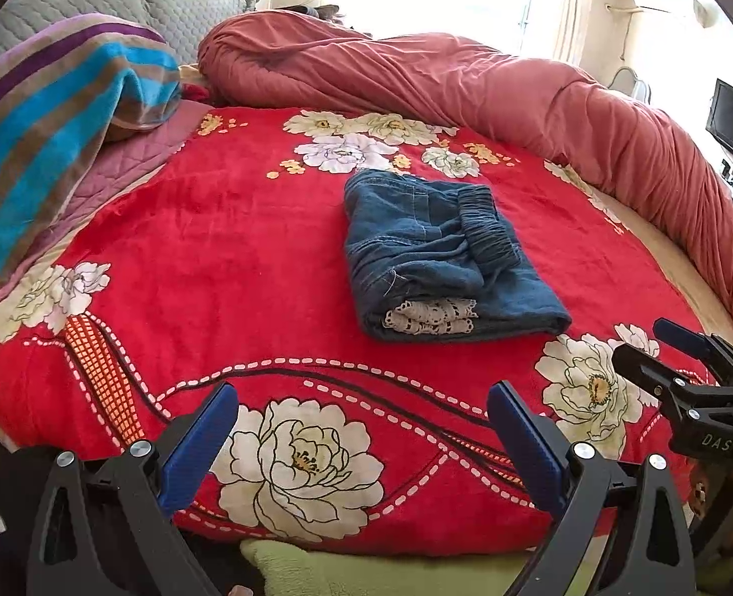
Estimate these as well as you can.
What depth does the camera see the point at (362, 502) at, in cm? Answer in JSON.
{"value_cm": 13.9}
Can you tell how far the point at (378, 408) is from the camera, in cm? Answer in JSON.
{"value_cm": 17.5}
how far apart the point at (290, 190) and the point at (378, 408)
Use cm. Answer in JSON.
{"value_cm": 27.7}
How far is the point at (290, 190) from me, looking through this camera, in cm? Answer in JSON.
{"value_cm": 34.6}
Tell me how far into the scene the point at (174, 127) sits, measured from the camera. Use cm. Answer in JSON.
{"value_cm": 45.9}
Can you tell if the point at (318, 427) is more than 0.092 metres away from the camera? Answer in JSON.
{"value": true}
